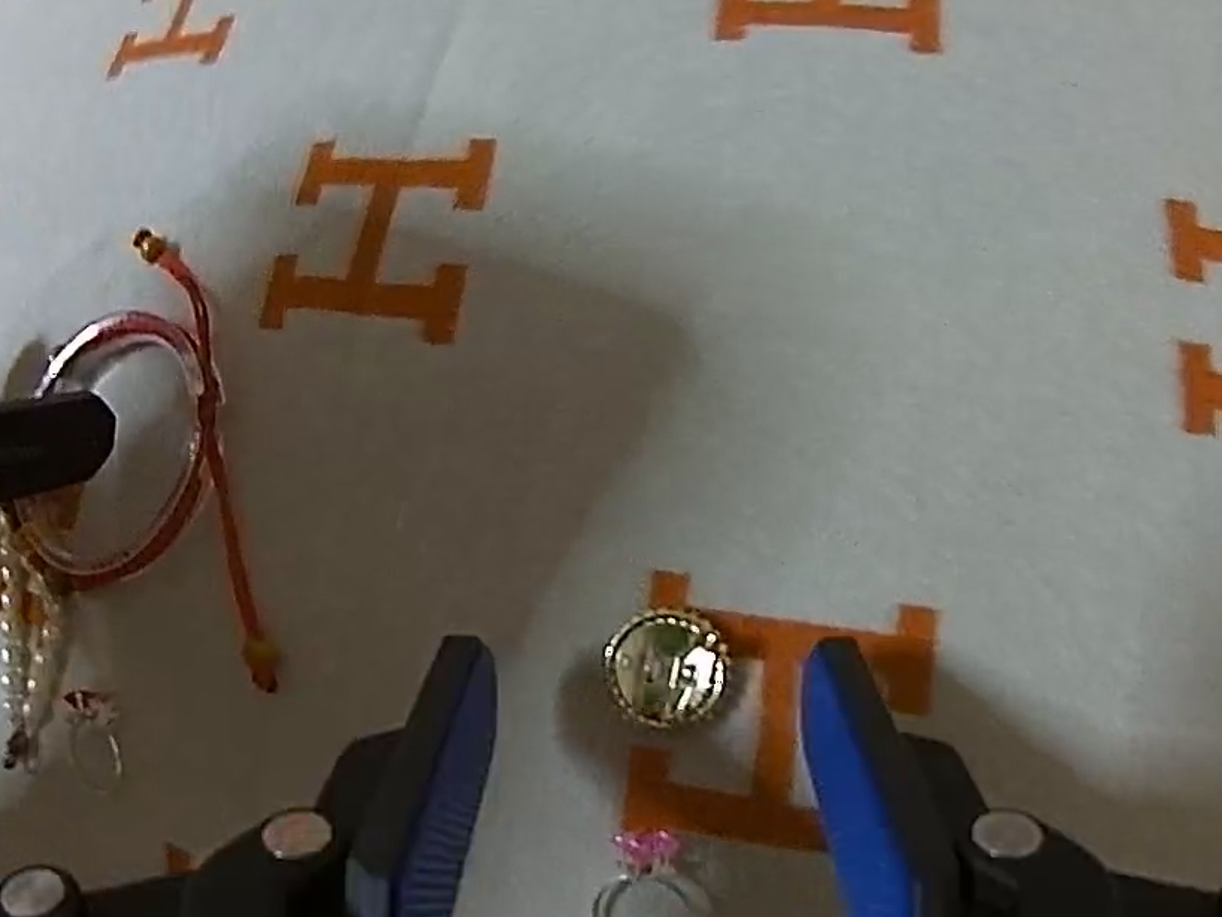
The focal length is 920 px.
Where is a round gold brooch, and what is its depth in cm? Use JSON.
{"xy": [668, 665], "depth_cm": 13.9}
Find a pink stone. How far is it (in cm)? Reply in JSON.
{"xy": [646, 904], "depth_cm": 12.9}
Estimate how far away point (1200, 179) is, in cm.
14.3
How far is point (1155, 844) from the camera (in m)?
0.115
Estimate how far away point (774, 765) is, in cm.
13.1
